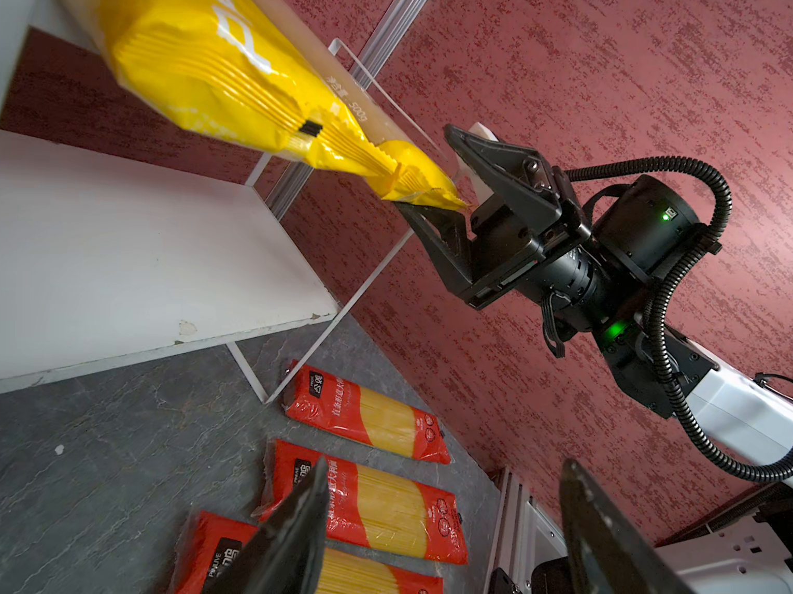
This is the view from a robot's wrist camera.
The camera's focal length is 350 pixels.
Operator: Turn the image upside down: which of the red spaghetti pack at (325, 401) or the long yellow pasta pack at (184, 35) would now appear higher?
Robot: the red spaghetti pack
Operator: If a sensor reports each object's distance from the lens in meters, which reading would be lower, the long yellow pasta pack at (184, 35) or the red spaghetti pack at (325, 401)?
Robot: the long yellow pasta pack
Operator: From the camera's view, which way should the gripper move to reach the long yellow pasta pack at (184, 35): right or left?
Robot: left
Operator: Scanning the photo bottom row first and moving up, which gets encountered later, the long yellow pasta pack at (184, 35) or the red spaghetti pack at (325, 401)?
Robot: the long yellow pasta pack
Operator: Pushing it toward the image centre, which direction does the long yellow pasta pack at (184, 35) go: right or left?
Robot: right
